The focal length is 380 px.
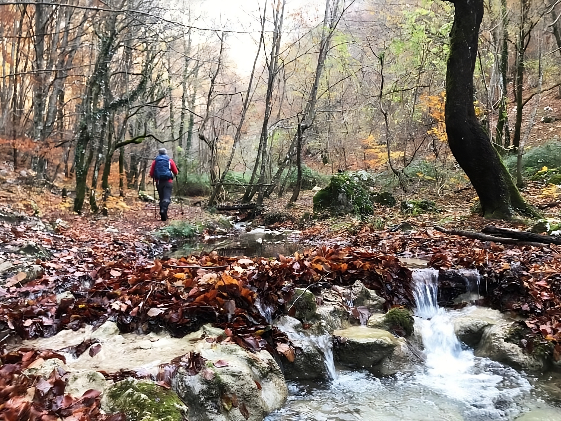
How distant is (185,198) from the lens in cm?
2242

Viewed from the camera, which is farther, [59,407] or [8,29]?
[8,29]

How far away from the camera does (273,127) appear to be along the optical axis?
15492 millimetres

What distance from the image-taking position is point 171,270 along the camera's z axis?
15.6ft

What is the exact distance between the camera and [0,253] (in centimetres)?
626

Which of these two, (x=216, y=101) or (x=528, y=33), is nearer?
(x=528, y=33)

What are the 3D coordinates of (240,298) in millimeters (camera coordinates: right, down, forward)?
(-403, 896, 3850)

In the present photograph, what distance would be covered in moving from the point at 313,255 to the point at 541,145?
13.1 metres

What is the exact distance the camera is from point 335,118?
20750 mm

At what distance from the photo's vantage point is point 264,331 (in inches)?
143

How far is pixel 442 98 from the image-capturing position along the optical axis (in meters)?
13.4

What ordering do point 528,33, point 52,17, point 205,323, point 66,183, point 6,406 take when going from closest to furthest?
point 6,406
point 205,323
point 528,33
point 52,17
point 66,183

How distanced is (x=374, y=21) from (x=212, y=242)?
1266cm

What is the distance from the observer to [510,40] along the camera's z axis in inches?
482

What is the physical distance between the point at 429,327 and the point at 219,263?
2.80 metres

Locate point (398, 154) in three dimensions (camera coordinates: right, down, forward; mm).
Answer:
(5140, -2430, 16422)

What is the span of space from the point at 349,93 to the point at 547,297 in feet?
61.1

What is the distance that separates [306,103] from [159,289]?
16209 mm

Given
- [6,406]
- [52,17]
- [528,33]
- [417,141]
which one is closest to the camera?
[6,406]

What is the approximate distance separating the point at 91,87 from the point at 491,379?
13.5m

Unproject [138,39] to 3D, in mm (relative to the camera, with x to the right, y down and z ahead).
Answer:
(-5501, -6592, 14633)

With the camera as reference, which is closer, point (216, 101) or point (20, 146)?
point (20, 146)

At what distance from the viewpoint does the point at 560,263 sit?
5016 millimetres
